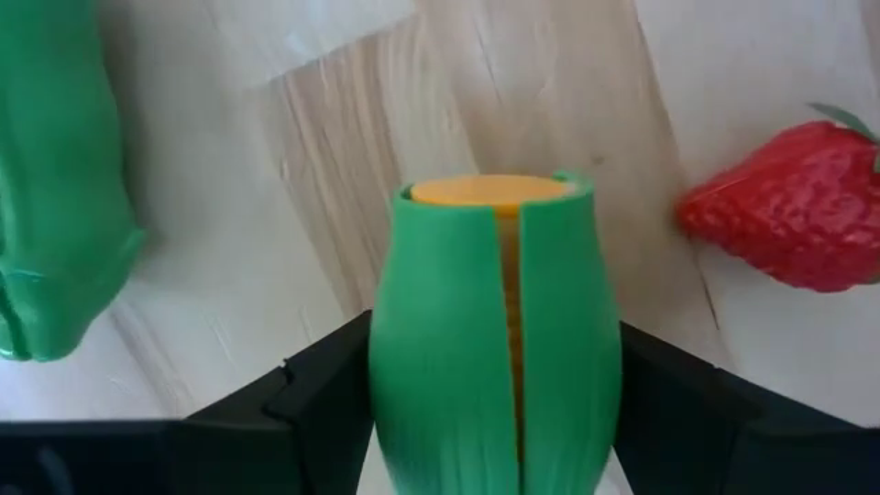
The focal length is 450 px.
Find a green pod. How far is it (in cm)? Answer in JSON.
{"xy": [442, 377], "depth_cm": 7.1}
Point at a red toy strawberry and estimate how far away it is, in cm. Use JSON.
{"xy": [787, 211], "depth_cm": 8.5}
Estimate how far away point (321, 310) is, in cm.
11.8
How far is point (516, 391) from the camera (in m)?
0.071
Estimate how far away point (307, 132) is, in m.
0.112
